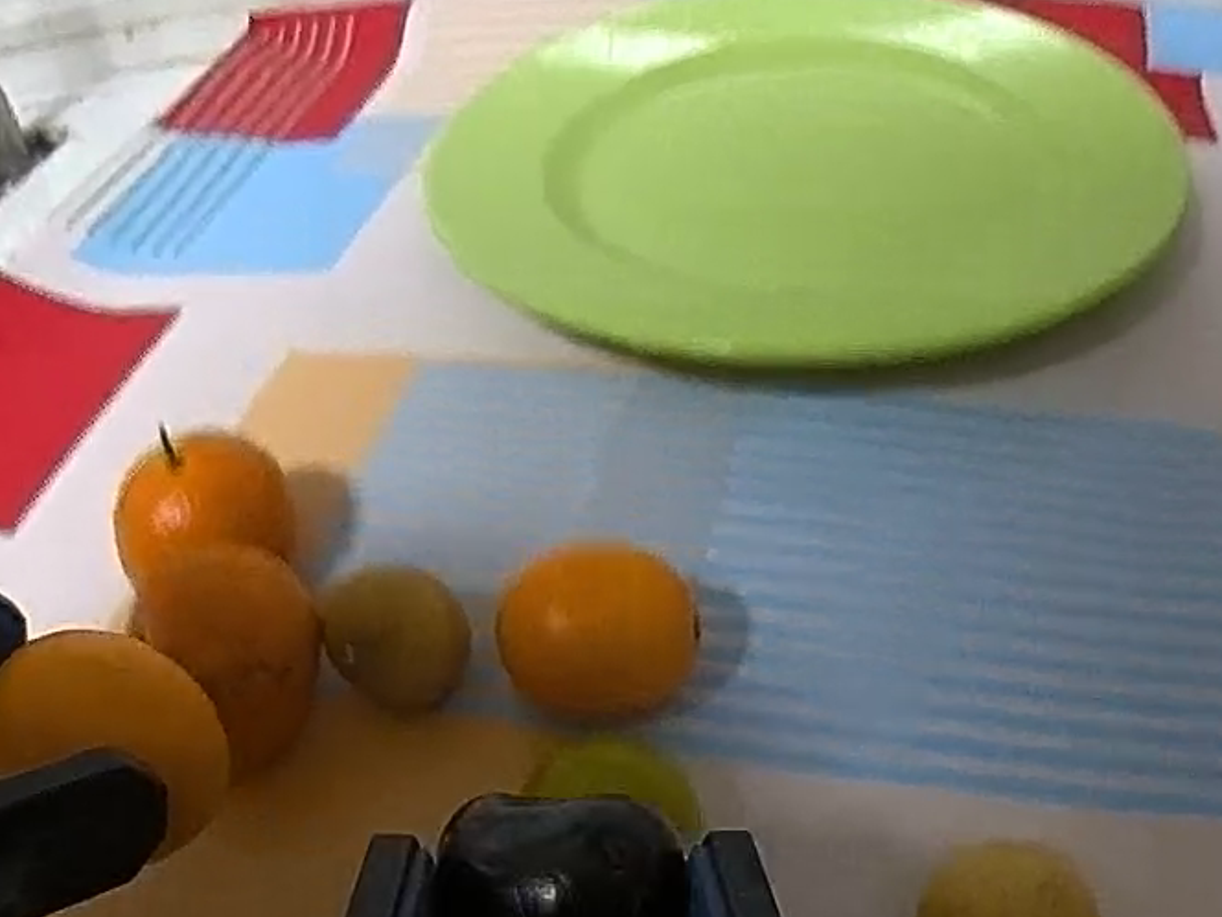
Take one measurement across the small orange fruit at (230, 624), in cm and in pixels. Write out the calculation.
Actual span ≈ 4.0 cm
Edges: (180, 550), (302, 728)
Span in the image = √((302 − 180)² + (728 − 550)²) = 216 px
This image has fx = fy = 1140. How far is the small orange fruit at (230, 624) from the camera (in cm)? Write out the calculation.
Depth = focal length × actual span ÷ span in the image = 1140 × 4.0 ÷ 216 = 21.1 cm
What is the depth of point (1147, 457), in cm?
22.3
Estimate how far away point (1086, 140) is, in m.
0.287
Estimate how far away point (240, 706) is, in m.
0.191
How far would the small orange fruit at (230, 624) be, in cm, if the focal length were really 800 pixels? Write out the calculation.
Depth = focal length × actual span ÷ span in the image = 800 × 4.0 ÷ 216 = 14.8 cm
